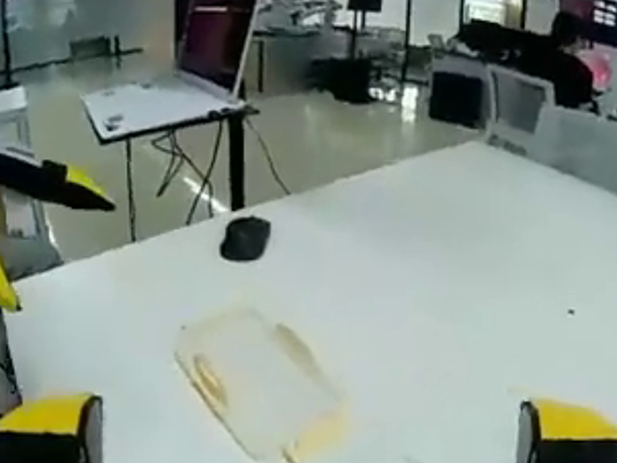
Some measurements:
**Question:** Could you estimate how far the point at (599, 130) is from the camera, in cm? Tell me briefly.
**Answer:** Looking through the camera, the point at (599, 130) is about 95.8 cm away.

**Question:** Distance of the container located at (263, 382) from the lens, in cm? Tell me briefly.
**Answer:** Measured from the camera, the container located at (263, 382) is 39.7 cm away.

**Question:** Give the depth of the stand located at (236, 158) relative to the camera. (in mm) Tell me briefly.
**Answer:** Seen from the camera, the stand located at (236, 158) lies at a depth of 988 mm.

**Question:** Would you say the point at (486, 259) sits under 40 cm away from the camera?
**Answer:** No

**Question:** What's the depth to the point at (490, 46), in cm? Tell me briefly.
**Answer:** The distance from the camera to the point at (490, 46) is 396.8 cm.

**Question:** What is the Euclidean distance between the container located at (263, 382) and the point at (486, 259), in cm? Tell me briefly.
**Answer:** The container located at (263, 382) and the point at (486, 259) are 39.4 cm apart.

